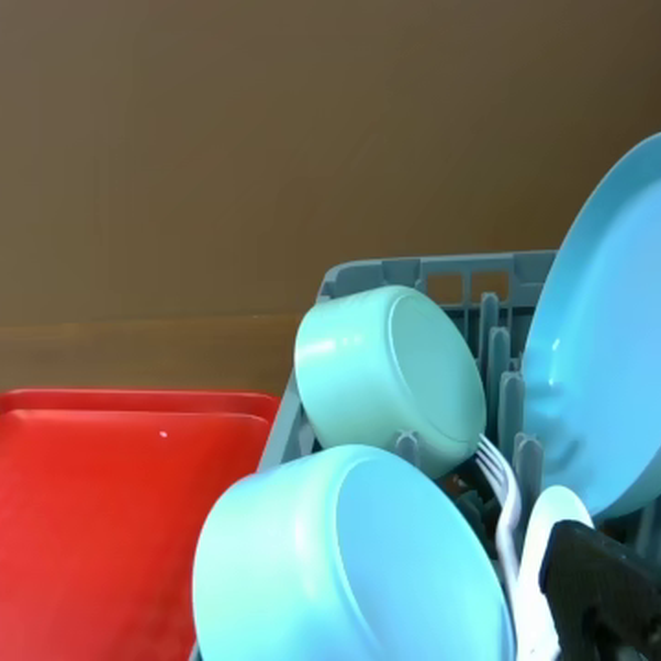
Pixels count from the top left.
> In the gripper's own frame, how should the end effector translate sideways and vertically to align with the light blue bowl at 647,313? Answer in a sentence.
The sideways and vertical offset from the gripper's axis to the light blue bowl at 647,313 is 7.4 inches right and 1.7 inches down.
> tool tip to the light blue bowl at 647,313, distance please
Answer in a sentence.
From the fingertips, the distance to the light blue bowl at 647,313 comes to 10.8 inches.
